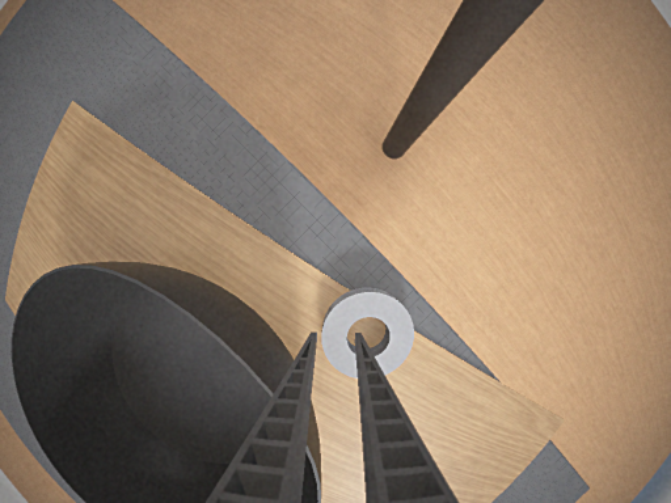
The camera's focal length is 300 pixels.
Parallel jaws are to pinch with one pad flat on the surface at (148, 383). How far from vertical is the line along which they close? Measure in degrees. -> 0 deg
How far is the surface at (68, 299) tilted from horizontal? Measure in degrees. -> 82 deg
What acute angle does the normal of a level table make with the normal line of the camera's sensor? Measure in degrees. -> 3 deg
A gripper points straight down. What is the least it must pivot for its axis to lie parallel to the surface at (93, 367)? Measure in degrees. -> 21 deg
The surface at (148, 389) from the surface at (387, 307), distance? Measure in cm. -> 24 cm
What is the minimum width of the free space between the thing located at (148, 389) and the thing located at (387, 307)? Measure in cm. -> 2 cm
